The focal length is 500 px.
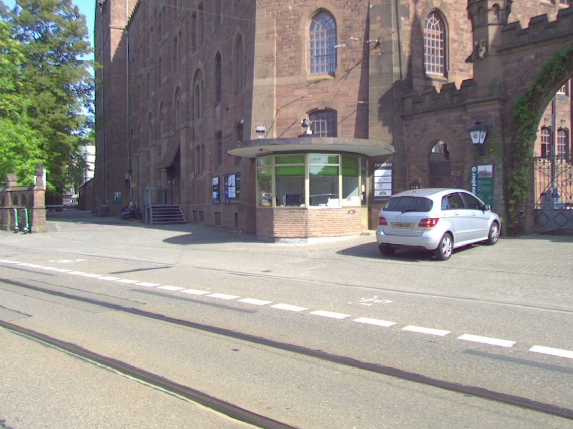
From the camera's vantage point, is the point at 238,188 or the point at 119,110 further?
the point at 119,110

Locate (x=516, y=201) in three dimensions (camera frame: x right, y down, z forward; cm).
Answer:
(681, -38, 1488)

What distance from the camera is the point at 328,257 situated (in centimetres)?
1310

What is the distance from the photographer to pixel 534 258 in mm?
11106

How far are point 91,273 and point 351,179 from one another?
9.88 m

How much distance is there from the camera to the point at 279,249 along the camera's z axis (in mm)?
15009

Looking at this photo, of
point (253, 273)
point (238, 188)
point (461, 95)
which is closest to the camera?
point (253, 273)

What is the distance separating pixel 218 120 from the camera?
959 inches

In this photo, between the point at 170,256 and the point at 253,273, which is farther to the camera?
the point at 170,256

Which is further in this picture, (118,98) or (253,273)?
(118,98)

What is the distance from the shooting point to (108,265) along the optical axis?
1318cm

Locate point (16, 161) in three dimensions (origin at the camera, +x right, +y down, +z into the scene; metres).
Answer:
(-15.59, -2.99, 29.11)

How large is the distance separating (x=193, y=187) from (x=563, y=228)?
20.5 meters

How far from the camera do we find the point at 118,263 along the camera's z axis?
44.3 feet

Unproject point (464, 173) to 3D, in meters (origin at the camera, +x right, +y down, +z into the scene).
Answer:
(5.68, -1.27, 16.02)

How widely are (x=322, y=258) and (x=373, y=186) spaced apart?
5938 mm

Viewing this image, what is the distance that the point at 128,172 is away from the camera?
51052mm

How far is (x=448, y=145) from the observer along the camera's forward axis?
16681mm

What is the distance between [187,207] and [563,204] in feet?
69.0

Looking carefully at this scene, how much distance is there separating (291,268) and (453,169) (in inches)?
413

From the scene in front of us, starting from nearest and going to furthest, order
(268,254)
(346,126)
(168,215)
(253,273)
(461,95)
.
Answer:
(253,273), (268,254), (461,95), (346,126), (168,215)

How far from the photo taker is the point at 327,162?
1594 cm

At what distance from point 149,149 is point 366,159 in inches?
1161
